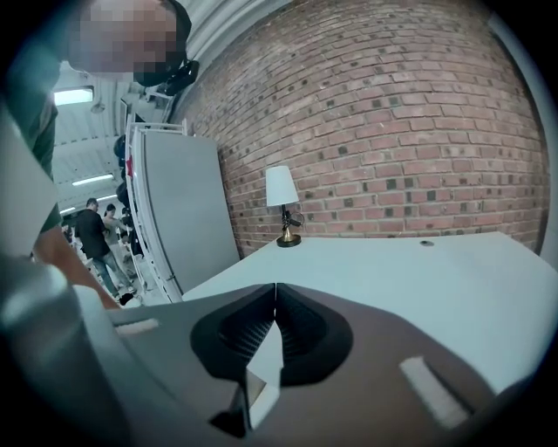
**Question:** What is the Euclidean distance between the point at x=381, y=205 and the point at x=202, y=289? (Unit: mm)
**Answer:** about 773 mm

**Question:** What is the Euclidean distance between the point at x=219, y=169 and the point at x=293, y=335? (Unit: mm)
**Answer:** about 1020 mm

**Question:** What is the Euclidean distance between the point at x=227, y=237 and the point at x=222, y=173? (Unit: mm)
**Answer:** about 516 mm

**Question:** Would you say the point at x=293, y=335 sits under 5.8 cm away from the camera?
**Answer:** no

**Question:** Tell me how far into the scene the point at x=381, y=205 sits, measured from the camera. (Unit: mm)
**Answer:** about 473 mm

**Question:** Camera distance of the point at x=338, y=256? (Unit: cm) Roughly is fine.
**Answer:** about 45 cm

